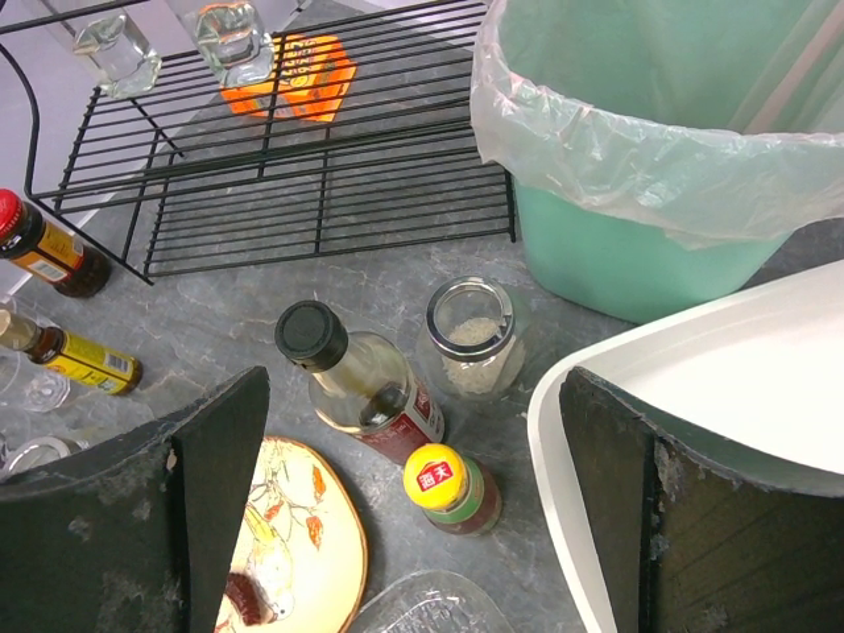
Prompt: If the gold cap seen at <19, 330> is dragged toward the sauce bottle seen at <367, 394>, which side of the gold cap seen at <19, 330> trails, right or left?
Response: Left.

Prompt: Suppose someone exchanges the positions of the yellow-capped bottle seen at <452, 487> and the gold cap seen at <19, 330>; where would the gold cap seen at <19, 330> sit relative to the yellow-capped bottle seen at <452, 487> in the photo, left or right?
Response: Right.

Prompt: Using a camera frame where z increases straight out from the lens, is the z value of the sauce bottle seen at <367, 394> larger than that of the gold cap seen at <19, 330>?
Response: No.

